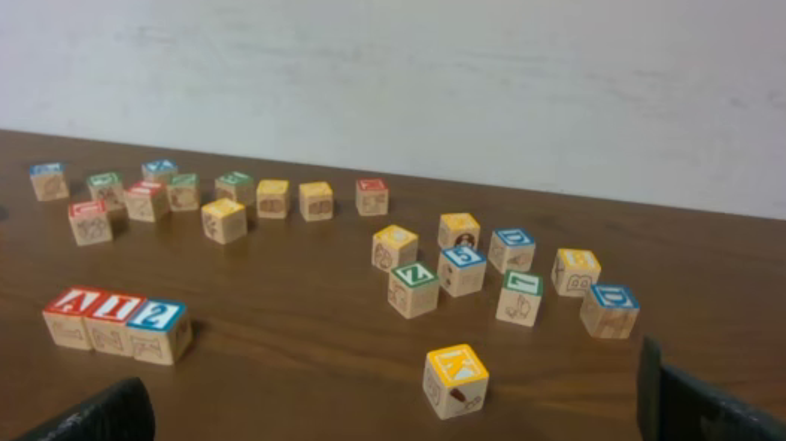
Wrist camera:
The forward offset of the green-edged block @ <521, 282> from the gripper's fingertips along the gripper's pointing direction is 26.2 centimetres.
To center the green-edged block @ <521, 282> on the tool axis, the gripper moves 10.5 centimetres right and 11.6 centimetres down.
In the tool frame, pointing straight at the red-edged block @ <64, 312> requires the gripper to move down.
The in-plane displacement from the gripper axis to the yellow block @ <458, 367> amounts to 4.4 centimetres right and 12.3 centimetres down.
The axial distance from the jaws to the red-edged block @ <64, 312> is 20.0 centimetres.
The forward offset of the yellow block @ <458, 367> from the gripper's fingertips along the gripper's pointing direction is 16.7 centimetres.
